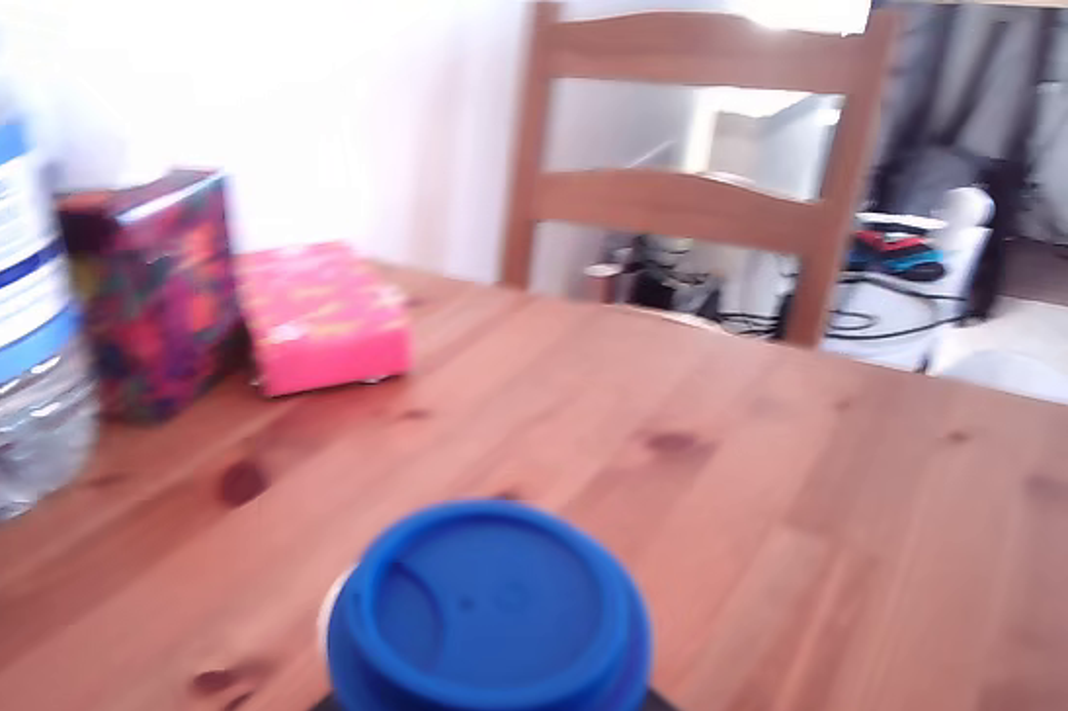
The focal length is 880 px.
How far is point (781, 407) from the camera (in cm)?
50.8
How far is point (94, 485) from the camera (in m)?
0.452
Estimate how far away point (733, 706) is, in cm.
32.3
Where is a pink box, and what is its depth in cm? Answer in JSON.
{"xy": [328, 327], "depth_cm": 52.8}
